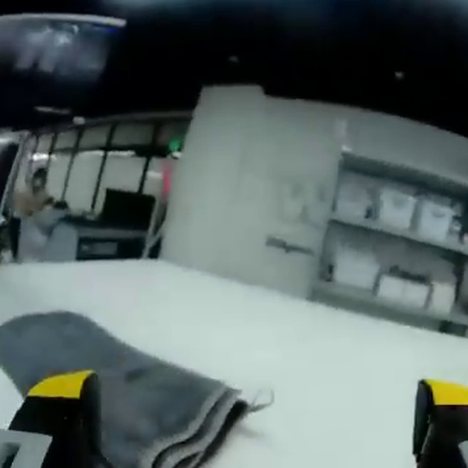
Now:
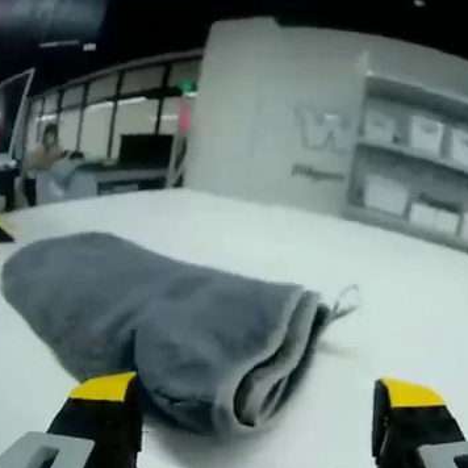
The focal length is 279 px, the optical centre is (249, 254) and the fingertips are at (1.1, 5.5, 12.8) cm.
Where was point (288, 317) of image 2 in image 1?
[207, 410]
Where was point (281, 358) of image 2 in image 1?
[196, 440]
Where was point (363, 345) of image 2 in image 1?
[278, 431]
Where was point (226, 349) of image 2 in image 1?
[157, 427]
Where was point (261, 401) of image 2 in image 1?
[171, 467]
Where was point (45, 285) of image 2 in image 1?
[27, 356]
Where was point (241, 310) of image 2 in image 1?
[175, 398]
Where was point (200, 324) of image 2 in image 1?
[142, 405]
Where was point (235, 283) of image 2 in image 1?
[175, 376]
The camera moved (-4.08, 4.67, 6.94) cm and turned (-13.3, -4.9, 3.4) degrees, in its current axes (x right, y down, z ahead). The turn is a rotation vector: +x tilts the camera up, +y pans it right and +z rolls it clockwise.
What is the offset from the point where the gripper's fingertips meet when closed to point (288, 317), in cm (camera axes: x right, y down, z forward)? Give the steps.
Same point in image 1: (207, 410)
Lens distortion: too large to triangulate
Depth ≈ 20.3 cm
Right of the camera = (x − centre x) × depth / focal length = (288 − 249) × 20.3 / 279 = 2.8 cm
Down from the camera = (y − centre y) × depth / focal length = (317 − 254) × 20.3 / 279 = 4.6 cm
From the fingertips = (right, down, depth) − fingertips = (2.8, 4.6, 20.3) − (1.1, 5.5, 12.8) = (1.7, -0.9, 7.5) cm
Between the fingers? no
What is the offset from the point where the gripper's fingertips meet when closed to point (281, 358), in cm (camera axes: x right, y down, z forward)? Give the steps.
Same point in image 1: (196, 440)
Lens distortion: too large to triangulate
Depth ≈ 16.9 cm
Right of the camera ≈ 2.1 cm
Down from the camera ≈ 6.6 cm
From the fingertips = (right, down, depth) − fingertips = (2.1, 6.6, 16.9) − (1.1, 5.5, 12.8) = (1.0, 1.1, 4.1) cm
Between the fingers? no
